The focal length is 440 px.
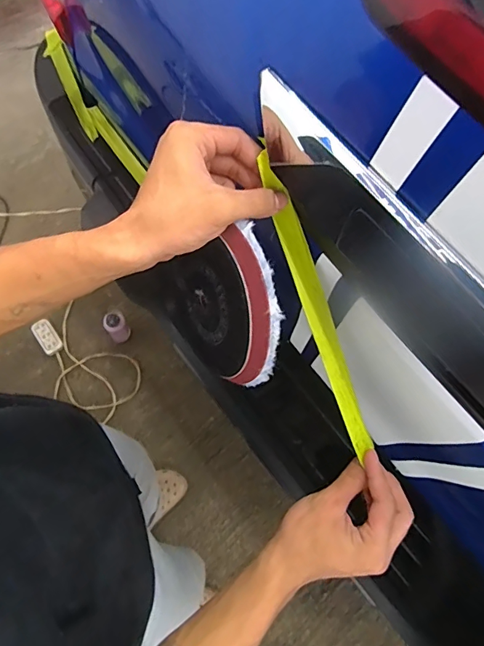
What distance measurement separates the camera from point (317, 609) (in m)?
1.20

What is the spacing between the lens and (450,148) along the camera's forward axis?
0.23 meters

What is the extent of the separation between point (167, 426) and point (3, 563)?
44.49 inches

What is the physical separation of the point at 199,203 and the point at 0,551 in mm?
260

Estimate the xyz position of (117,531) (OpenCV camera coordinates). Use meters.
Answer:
(-0.139, 0.231, 0.495)

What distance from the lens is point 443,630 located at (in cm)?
71.6

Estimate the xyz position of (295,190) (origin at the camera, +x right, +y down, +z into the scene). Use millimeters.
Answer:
(41, -102, 341)

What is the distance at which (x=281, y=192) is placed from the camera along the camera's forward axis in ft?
1.11

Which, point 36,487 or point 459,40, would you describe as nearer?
point 459,40

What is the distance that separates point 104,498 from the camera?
48.7 cm

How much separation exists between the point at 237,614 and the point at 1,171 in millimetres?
1875

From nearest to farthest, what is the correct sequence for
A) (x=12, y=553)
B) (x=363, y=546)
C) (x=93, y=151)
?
(x=12, y=553), (x=363, y=546), (x=93, y=151)

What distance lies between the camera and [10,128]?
172.3 cm

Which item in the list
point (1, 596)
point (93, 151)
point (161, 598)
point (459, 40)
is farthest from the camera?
point (93, 151)

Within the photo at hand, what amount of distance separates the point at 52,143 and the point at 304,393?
5.030 feet

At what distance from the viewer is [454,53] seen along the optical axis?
20.1cm

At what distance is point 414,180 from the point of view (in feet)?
0.83

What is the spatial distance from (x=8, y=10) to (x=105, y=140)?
1564 millimetres

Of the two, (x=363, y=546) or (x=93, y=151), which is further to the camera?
(x=93, y=151)

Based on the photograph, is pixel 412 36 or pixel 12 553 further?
pixel 12 553

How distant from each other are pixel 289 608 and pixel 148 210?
1.28 m

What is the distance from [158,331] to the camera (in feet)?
4.80

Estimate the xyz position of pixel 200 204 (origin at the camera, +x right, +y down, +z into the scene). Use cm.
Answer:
(-2.8, -7.9, 30.0)
